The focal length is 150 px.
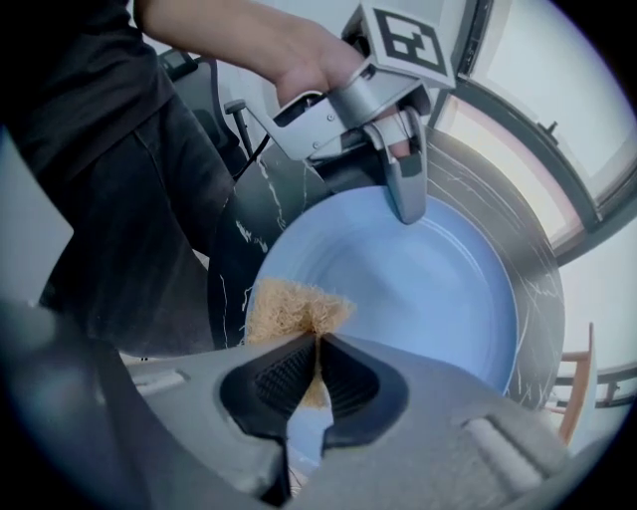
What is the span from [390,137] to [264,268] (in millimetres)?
139

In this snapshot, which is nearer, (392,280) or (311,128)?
(311,128)

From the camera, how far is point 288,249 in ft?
0.402

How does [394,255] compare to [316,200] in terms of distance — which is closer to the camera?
[394,255]

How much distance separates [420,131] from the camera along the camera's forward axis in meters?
0.076

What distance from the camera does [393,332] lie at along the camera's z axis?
0.114 metres

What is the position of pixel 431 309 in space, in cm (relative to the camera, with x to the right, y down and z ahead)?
(10.5, 5.1, 11.8)

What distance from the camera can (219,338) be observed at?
114 millimetres

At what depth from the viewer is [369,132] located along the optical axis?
89mm

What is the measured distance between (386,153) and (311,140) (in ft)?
0.186

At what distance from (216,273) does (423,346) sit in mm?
213

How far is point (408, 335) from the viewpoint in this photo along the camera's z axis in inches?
4.39

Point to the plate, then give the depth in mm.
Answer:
(418, 289), 126 mm

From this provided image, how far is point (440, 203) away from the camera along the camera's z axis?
0.133 metres

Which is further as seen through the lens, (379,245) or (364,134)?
(379,245)

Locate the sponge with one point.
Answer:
[289,308]

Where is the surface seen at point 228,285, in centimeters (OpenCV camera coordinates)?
(-9.1, 3.0, 13.4)

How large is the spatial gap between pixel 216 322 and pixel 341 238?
0.473 ft

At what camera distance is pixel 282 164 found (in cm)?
21.5
